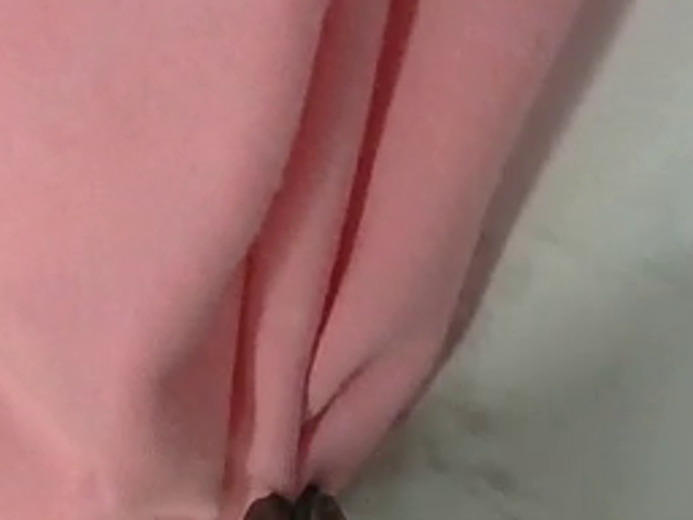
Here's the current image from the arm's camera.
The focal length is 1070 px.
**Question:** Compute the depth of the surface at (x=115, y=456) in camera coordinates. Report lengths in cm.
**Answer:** 15.7 centimeters

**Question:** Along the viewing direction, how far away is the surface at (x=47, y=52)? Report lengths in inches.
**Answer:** 6.0 inches

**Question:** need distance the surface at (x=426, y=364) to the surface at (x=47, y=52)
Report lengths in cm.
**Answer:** 6.9 centimeters

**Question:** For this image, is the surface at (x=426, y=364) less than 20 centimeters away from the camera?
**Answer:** Yep

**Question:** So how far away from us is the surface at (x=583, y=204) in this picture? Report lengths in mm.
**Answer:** 118 millimeters

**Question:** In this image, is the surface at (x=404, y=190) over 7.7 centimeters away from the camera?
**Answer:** Yep

